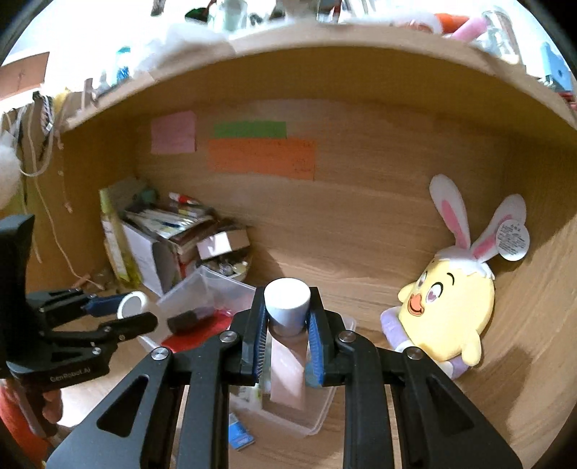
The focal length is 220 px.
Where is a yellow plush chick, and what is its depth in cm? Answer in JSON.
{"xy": [447, 314], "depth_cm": 19.9}
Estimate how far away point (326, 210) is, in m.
0.353
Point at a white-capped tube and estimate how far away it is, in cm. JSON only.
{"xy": [287, 301], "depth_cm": 10.1}
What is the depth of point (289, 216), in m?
0.383
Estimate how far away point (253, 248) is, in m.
0.440
